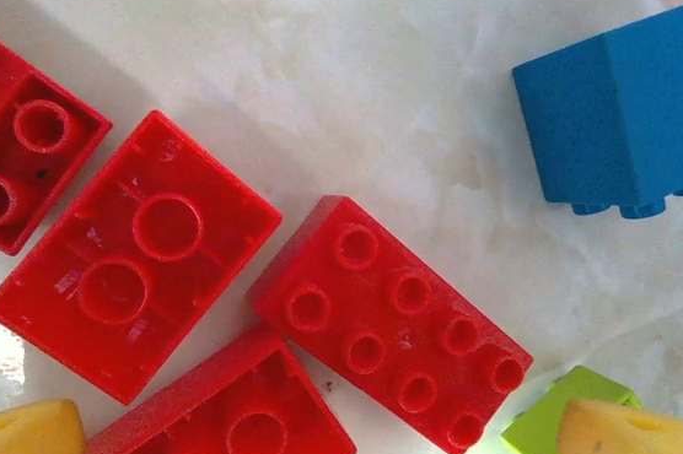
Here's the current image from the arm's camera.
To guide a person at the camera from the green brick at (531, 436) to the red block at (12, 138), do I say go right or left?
Left.
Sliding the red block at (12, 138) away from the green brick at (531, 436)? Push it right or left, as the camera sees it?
Left.
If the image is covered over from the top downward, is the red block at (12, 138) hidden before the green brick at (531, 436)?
Yes.
